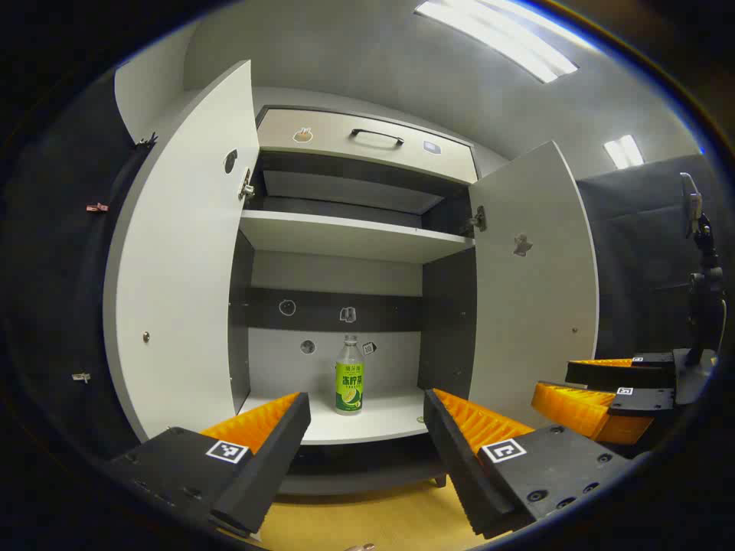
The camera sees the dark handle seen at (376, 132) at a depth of 471 mm.
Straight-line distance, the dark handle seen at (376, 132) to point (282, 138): 211 mm.
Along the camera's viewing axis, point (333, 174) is 518 mm out.
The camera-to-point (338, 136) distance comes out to 446 mm.
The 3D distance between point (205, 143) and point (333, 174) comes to 364 mm.
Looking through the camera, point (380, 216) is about 728 mm away.
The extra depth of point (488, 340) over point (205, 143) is 240 mm.
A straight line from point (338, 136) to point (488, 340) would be 568 mm long.
